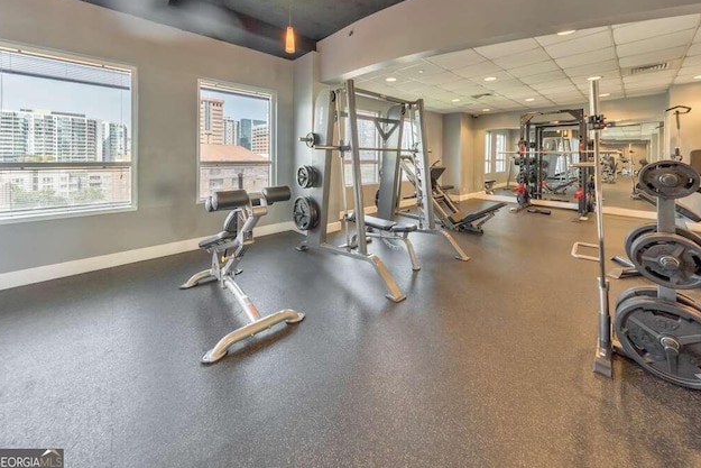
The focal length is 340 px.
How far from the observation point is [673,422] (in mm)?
1584

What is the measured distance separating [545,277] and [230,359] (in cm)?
322

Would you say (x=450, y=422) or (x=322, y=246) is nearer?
(x=450, y=422)

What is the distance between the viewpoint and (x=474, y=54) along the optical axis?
4.42m

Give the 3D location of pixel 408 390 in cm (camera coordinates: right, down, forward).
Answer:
(32, 84, 183)

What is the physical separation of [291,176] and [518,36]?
12.1 ft

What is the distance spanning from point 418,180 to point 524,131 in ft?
18.4

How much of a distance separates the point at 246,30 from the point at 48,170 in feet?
8.92

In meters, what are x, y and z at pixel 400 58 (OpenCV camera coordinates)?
(0.58, -2.03, 3.91)

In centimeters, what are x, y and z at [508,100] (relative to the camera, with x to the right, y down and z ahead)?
(362, -305, 773)

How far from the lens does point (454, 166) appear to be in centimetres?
1005

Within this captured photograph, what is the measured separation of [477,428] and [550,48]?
4531 millimetres

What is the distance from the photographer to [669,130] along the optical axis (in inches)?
243

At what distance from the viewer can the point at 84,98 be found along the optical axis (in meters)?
3.67

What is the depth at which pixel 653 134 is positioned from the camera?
38.1 ft

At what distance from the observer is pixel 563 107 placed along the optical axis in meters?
8.53

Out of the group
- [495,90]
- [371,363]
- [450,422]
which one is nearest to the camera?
[450,422]

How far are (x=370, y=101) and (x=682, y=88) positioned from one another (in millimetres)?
5670

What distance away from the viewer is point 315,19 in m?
4.41

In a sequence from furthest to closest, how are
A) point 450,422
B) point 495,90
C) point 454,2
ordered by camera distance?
point 495,90 → point 454,2 → point 450,422

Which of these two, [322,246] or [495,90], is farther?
[495,90]

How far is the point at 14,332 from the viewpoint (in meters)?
2.44
